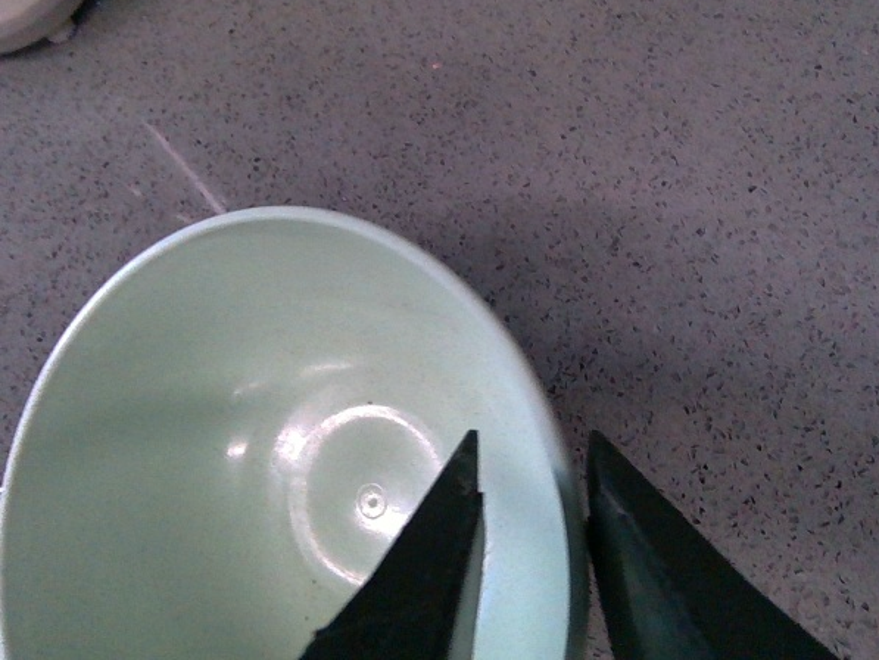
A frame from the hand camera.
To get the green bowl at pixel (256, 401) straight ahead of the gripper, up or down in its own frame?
down
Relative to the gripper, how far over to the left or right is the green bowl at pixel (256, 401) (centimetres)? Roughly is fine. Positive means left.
7
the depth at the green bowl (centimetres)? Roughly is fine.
16
